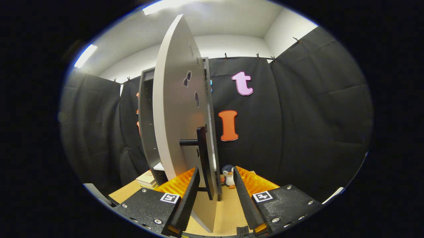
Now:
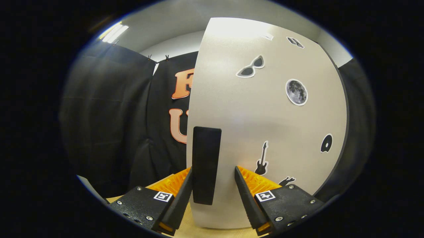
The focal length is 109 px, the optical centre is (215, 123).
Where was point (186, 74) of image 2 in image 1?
hidden
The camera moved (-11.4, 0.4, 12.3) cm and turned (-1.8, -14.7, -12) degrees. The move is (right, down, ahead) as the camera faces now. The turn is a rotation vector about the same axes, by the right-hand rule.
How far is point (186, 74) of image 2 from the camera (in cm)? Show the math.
In image 1: hidden, so can't triangulate
Depth ≈ 73.9 cm
